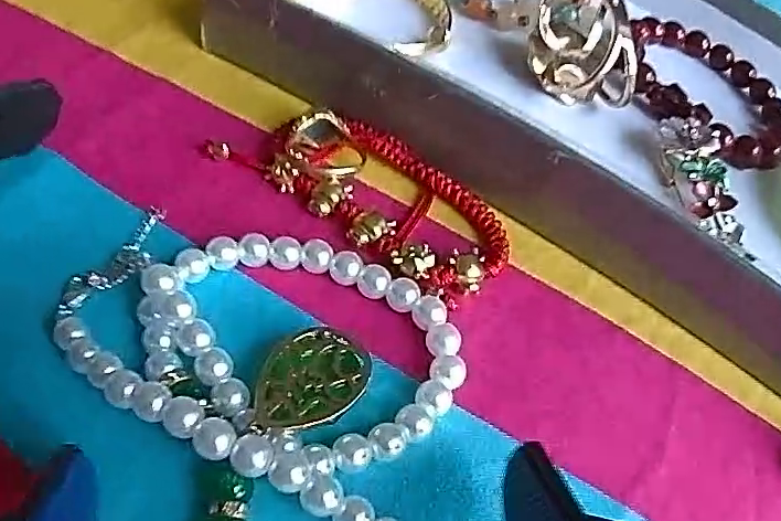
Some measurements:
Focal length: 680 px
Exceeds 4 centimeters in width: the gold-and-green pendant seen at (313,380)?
No

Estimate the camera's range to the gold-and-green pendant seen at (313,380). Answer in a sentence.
From where the picture was taken, the gold-and-green pendant seen at (313,380) is about 139 millimeters away.

